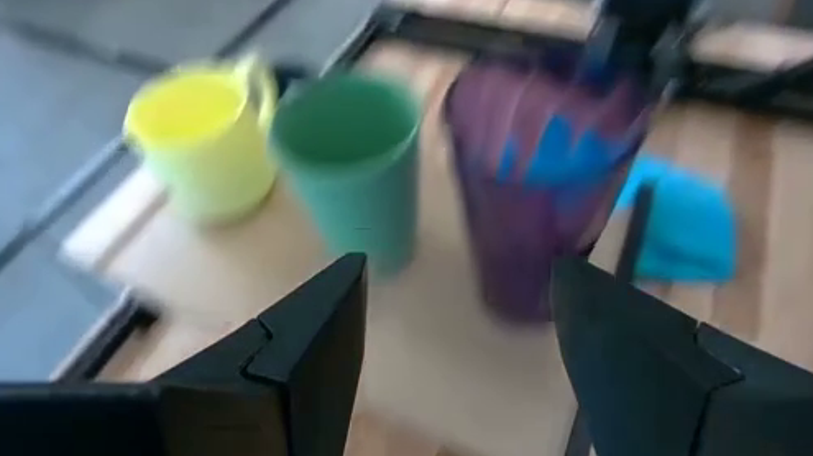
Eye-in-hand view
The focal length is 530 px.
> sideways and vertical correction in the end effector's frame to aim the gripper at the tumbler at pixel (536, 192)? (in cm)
3.7 cm right, 2.1 cm down
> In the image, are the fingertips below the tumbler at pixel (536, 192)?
yes
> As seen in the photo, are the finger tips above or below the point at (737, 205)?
below
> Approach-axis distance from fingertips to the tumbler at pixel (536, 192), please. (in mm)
108 mm
